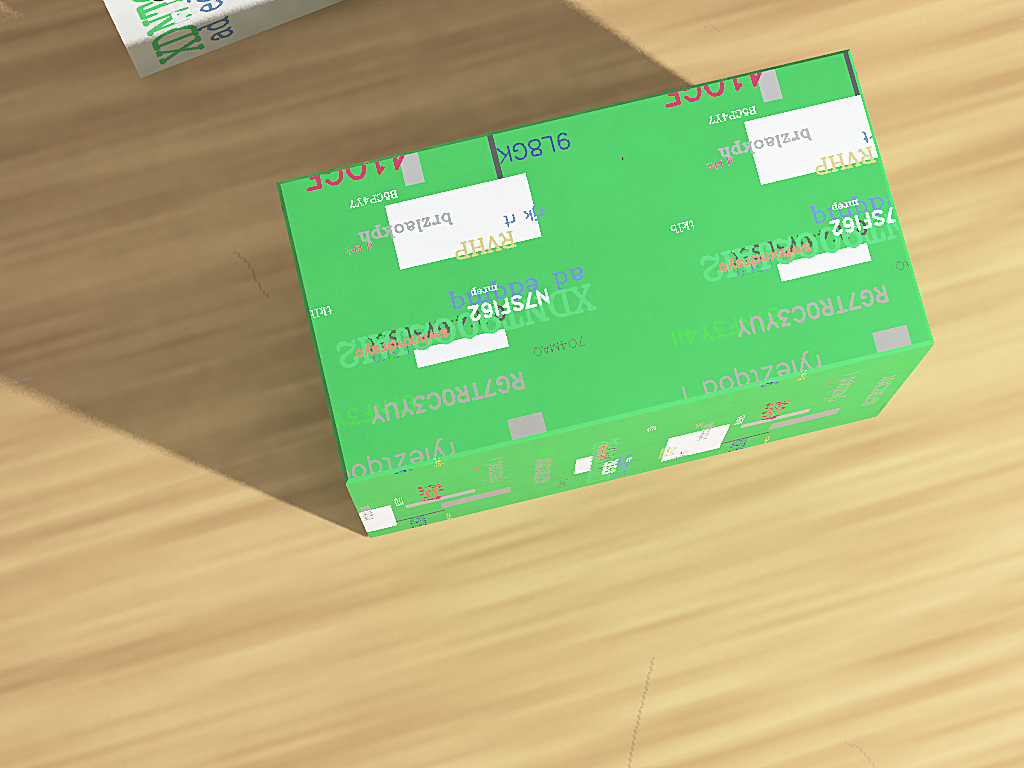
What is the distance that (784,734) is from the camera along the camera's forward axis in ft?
1.720

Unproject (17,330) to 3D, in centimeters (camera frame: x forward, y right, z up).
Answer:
(54.4, -11.4, 1.2)

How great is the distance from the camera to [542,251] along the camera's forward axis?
46.7 centimetres

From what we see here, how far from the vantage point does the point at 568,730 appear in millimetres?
525

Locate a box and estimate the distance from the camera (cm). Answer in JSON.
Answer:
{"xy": [605, 292], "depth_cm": 46.5}

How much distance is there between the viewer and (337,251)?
467 mm

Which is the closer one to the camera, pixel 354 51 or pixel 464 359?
pixel 464 359

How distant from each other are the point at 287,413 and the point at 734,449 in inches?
4.03

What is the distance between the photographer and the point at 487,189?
0.470 meters

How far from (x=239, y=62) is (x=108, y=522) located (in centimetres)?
11.3

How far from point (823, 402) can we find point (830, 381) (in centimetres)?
2.4

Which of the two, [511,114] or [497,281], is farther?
[511,114]

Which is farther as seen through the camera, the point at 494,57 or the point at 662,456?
the point at 494,57

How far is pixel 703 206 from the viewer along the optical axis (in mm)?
469

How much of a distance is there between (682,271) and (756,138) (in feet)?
0.103

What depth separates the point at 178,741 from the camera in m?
0.524

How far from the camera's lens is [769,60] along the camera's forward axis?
0.556 m

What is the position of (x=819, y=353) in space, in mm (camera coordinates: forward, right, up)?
(463, 60, 6)
